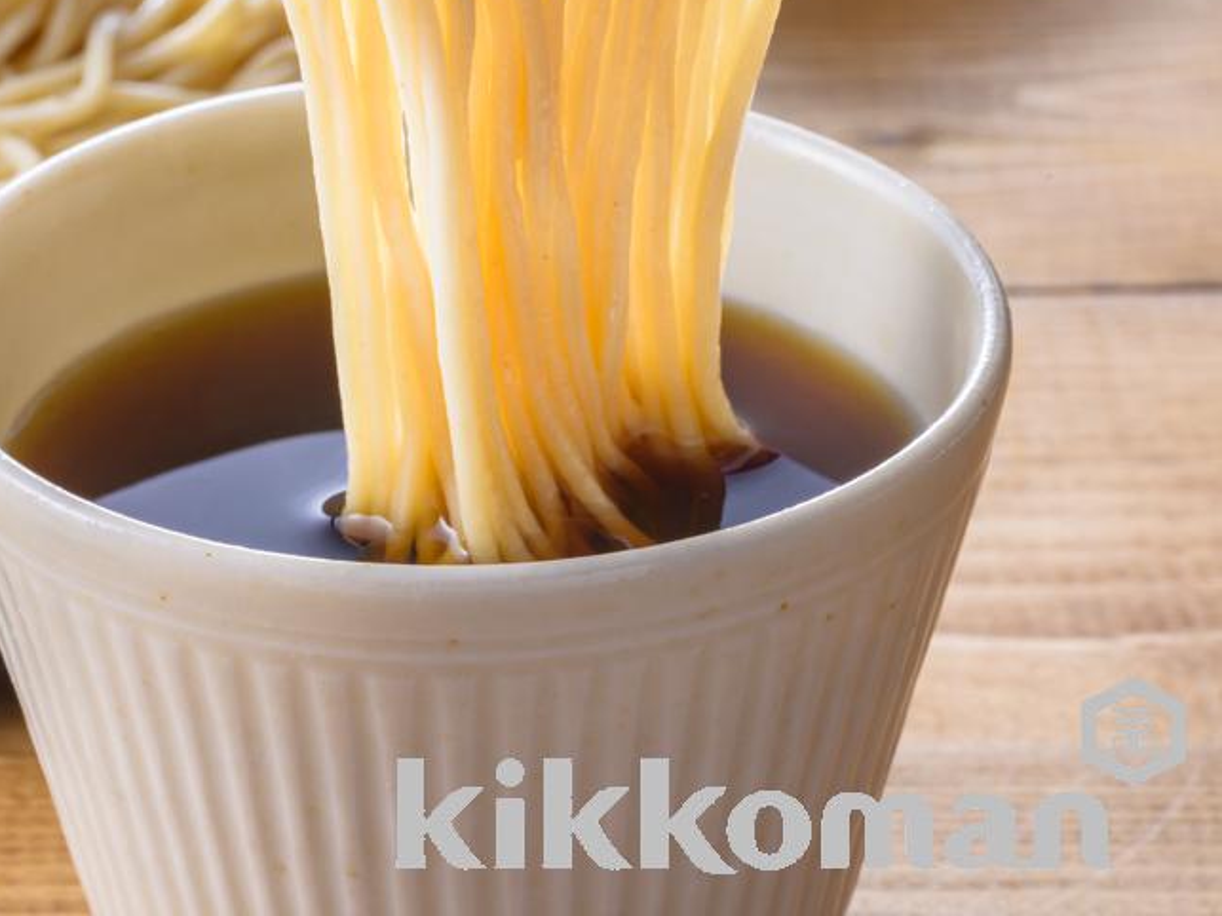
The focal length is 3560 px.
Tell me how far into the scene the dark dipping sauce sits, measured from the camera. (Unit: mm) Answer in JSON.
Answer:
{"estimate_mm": 281}
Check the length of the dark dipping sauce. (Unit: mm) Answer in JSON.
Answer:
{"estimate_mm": 68}
